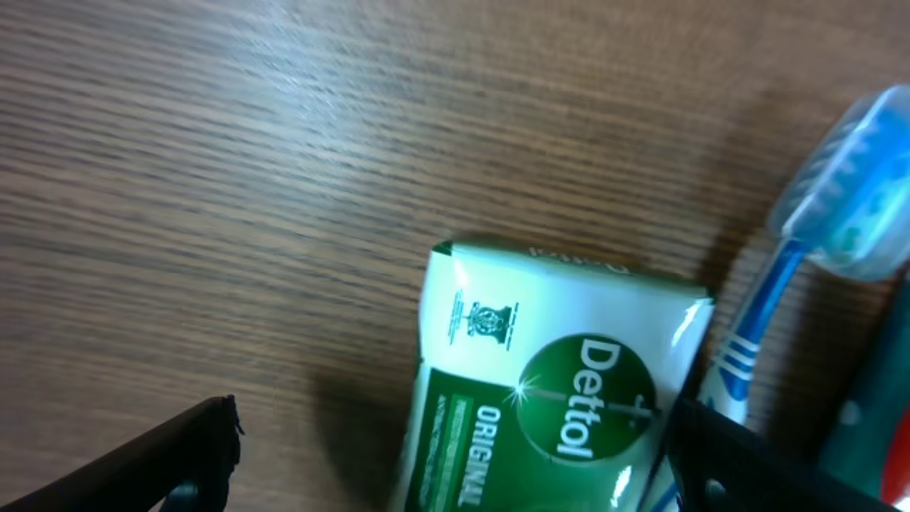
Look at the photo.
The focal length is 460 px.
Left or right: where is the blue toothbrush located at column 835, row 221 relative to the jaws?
right
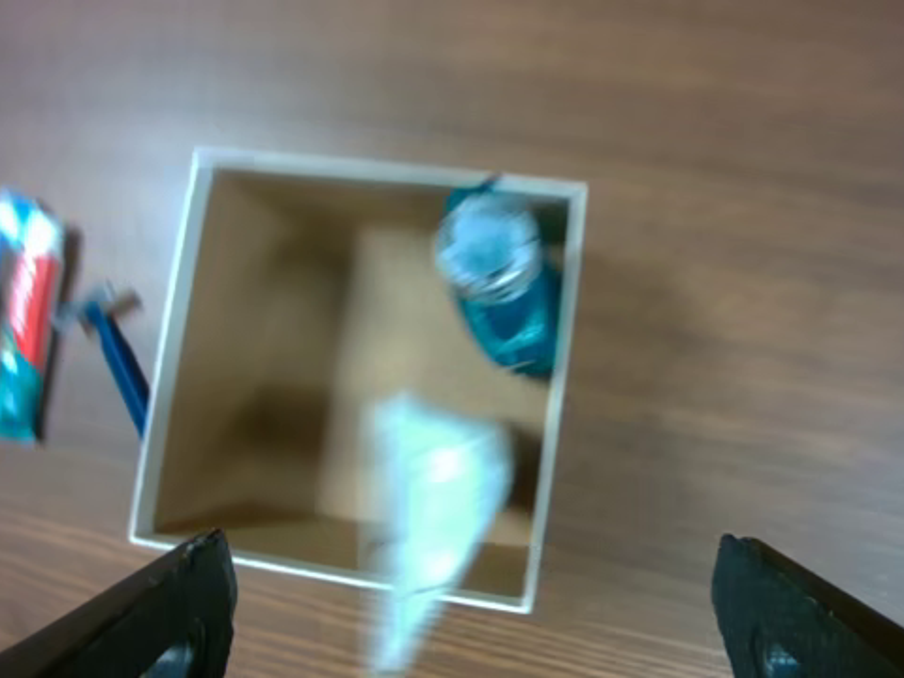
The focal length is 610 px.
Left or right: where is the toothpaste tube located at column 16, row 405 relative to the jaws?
left
